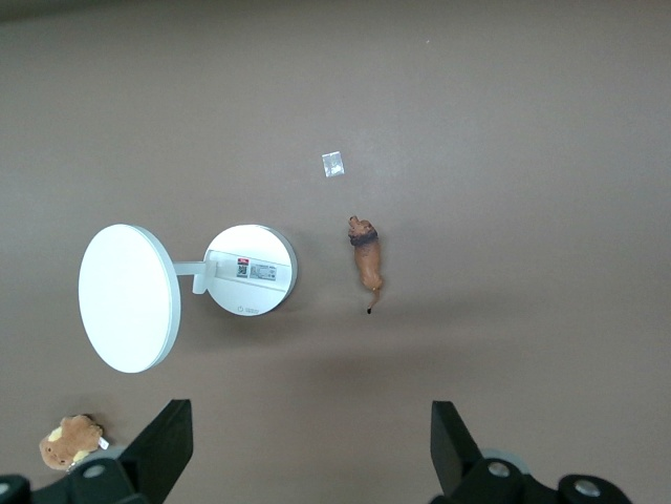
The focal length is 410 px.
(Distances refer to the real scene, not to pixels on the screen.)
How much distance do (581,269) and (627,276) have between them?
2.25 inches

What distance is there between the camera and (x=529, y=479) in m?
0.10

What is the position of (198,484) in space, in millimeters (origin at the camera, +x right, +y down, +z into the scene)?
(-204, 332, 588)

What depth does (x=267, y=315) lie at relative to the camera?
557 millimetres

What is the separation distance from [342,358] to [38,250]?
46.4 cm

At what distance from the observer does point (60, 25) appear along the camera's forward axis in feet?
1.81

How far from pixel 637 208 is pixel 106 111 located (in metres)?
0.71

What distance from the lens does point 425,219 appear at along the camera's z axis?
528mm

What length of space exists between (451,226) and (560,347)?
212 millimetres

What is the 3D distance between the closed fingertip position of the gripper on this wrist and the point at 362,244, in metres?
0.32

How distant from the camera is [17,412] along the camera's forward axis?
606 millimetres

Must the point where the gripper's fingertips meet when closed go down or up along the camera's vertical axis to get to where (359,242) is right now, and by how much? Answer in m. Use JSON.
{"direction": "up", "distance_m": 0.079}

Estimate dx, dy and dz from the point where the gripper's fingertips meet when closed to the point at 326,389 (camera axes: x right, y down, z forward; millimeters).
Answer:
(-6, 120, 394)

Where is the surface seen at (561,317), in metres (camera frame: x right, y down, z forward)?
(0.288, 0.079, 0.522)

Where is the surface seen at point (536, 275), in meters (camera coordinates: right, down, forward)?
(0.254, 0.024, 0.520)

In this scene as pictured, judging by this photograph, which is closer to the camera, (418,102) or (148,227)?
(418,102)

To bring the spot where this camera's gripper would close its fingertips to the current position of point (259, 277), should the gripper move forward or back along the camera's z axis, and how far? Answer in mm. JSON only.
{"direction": "forward", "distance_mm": 364}

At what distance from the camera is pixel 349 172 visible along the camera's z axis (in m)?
0.53

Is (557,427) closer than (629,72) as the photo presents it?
No

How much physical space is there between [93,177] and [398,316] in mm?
464

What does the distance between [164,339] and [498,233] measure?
41.1 centimetres

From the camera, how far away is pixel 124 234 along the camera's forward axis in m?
0.32

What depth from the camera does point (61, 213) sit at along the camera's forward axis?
0.57 metres

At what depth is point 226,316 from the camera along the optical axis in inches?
22.17

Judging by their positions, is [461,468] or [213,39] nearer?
[461,468]
